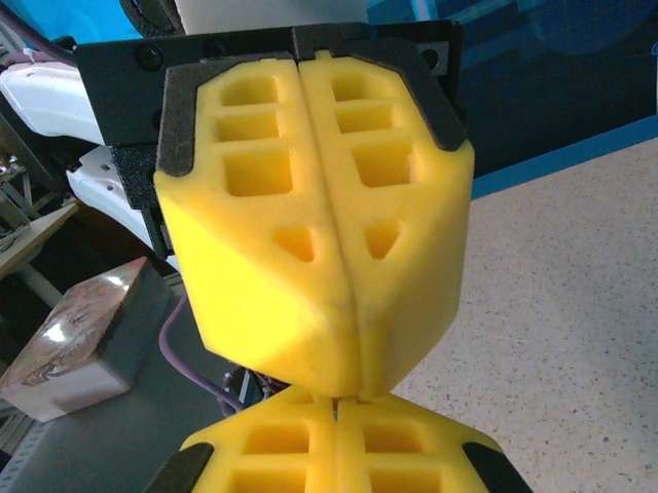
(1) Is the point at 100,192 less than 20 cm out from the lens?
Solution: no
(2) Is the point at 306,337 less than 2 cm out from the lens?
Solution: no
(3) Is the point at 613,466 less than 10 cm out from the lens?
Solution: no
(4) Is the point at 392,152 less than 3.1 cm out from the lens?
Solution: no
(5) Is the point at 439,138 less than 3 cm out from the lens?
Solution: no
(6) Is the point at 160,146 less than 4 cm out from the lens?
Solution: no
